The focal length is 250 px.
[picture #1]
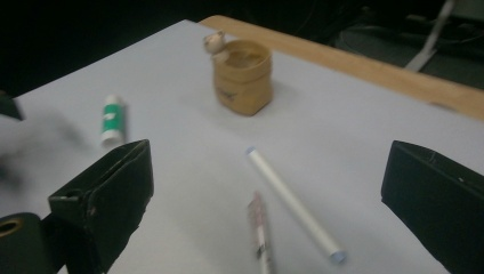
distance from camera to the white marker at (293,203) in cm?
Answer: Close to 24.0 centimeters.
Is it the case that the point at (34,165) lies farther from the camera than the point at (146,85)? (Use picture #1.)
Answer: No
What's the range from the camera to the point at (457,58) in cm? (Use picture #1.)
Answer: Roughly 142.0 centimeters.
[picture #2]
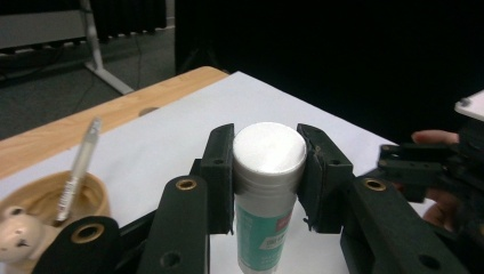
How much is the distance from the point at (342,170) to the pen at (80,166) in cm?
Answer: That's roughly 21.5 centimeters.
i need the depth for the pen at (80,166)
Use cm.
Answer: It's roughly 20.9 centimeters from the lens.
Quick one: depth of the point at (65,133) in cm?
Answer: 38.4 centimeters from the camera.
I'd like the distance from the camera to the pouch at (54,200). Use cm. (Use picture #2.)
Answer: 22.1 centimeters or so.
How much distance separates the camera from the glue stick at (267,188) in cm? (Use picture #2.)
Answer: Somewhere near 8.7 centimeters.
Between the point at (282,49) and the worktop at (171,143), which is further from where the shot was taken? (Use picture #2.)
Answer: The point at (282,49) is more distant.
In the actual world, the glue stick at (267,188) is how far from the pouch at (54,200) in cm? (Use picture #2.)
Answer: Close to 22.6 centimeters.
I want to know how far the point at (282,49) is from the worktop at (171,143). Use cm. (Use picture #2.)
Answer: Somewhere around 95.7 centimeters.
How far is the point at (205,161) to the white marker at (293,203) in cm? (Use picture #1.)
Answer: The distance is about 11.6 centimeters.
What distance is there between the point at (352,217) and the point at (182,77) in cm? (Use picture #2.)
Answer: Estimated: 56.4 centimeters.
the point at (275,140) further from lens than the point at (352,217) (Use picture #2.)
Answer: Yes
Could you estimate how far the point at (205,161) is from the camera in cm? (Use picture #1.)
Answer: It's about 29.9 centimeters away.
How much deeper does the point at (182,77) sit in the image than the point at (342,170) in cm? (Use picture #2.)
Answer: Estimated 50.7 centimeters.
